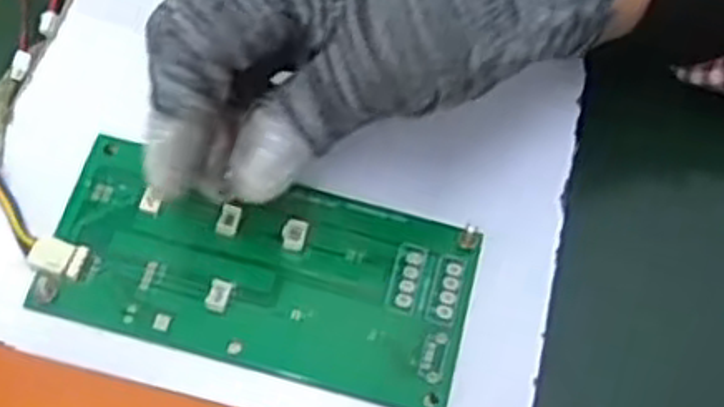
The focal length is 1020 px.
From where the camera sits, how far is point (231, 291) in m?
0.322

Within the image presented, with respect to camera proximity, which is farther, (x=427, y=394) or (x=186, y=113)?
(x=427, y=394)

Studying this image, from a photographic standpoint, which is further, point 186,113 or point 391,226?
point 391,226

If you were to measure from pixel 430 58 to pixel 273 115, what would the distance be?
1.93 inches

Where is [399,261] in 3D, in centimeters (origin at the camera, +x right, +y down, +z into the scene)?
(1.2, 1.9, 33.4)

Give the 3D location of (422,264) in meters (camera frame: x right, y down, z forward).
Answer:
(0.020, 0.020, 0.335)

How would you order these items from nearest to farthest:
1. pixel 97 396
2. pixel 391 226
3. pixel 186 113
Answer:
1. pixel 186 113
2. pixel 97 396
3. pixel 391 226

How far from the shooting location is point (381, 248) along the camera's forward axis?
33.6 cm

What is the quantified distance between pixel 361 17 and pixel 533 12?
0.053 meters

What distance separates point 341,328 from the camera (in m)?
0.323

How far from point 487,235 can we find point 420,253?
0.024 m

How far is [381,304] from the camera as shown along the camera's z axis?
327mm

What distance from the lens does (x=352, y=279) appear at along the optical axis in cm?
33.0

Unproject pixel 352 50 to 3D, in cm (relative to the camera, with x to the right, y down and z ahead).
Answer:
(-0.3, -4.3, 28.4)

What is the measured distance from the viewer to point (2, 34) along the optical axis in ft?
1.256

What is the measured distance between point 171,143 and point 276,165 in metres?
0.032

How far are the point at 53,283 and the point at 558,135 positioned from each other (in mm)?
179

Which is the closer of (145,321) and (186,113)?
(186,113)

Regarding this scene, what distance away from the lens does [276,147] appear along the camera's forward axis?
0.966 feet

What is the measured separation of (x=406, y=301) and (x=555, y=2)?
4.12 inches

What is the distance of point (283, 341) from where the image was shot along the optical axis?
12.62 inches

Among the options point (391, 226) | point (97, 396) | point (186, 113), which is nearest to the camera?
point (186, 113)

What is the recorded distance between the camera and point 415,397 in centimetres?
31.6
